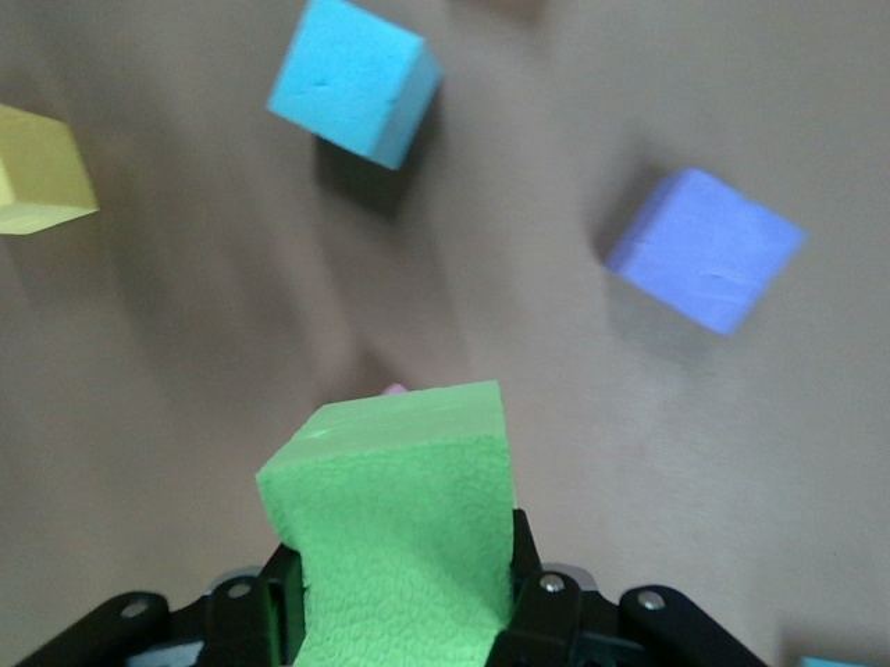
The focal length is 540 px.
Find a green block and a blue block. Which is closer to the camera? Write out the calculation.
Green block: pixel (391, 489), depth ≈ 12.9 cm
Blue block: pixel (359, 77), depth ≈ 26.0 cm
Compare the depths: 12.9 < 26.0
Answer: green block
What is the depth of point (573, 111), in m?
0.30
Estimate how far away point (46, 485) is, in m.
0.40
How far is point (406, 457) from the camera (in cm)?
12.9
